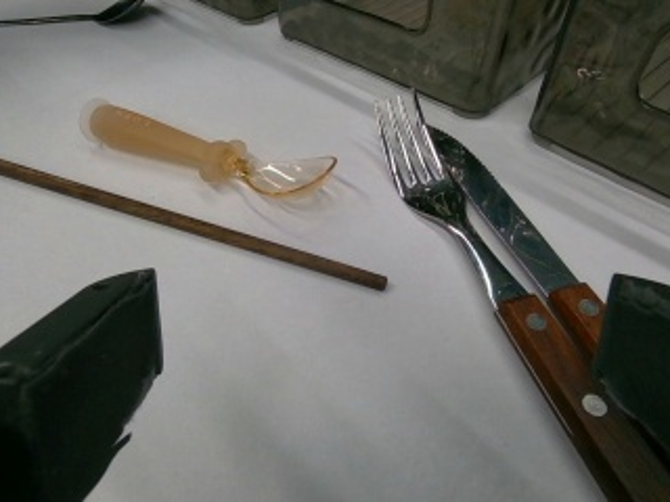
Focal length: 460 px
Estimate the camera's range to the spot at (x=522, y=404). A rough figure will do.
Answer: Roughly 0.13 meters
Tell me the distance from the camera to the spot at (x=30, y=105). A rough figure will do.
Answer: Roughly 0.25 meters
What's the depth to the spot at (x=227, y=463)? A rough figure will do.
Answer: Roughly 0.12 meters
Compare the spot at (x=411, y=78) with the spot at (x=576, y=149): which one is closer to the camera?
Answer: The spot at (x=576, y=149)
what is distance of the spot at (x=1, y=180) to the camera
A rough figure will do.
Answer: Roughly 0.21 meters
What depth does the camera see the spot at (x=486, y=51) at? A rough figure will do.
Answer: Roughly 0.19 meters
